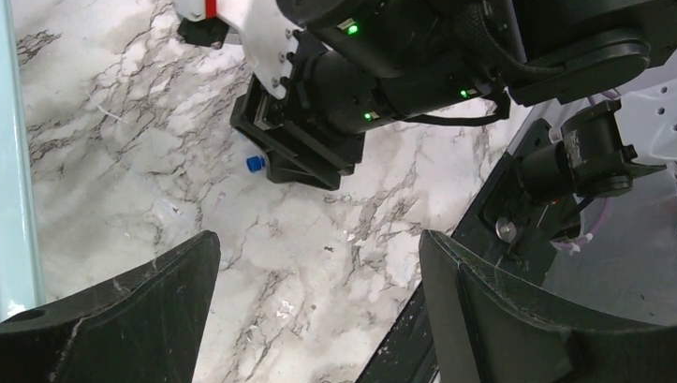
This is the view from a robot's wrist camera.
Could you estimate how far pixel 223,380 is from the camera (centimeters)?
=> Somewhere near 30.6 cm.
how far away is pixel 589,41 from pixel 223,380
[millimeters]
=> About 314 mm, straight-line.
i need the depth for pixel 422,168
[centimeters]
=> Roughly 44.4 cm.
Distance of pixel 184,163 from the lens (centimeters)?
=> Around 33.8 cm.
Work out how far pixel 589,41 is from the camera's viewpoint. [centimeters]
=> It's roughly 16.5 cm from the lens.
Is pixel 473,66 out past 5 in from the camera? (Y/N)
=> Y
